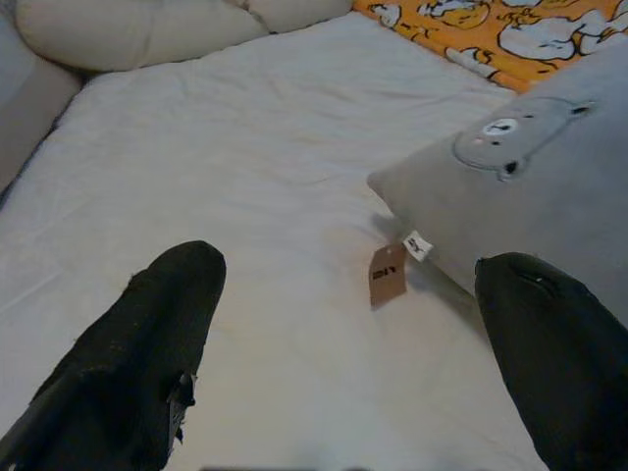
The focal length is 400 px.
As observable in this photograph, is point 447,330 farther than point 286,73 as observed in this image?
No

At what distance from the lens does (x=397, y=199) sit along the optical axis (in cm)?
33.3

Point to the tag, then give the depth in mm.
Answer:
(388, 276), 326 mm

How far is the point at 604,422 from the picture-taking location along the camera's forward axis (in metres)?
0.06

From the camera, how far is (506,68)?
60.4 cm

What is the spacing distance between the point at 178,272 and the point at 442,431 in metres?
0.23

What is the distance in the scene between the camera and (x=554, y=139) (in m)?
0.24

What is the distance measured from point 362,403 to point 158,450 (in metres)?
0.23

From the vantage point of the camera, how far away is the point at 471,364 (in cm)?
28.1

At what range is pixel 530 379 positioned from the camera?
7.8cm

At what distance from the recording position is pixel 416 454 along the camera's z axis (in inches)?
9.61

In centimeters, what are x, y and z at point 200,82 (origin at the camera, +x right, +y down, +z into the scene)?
(-22.7, -29.5, 77.2)

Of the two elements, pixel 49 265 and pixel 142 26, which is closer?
pixel 49 265

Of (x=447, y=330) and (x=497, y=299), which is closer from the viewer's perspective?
(x=497, y=299)

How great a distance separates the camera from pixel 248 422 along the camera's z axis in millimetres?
272

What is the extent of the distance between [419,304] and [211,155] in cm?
36.6

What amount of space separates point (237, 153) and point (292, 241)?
0.21 meters

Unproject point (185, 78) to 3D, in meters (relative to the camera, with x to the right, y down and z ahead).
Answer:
(-0.266, -0.317, 0.802)
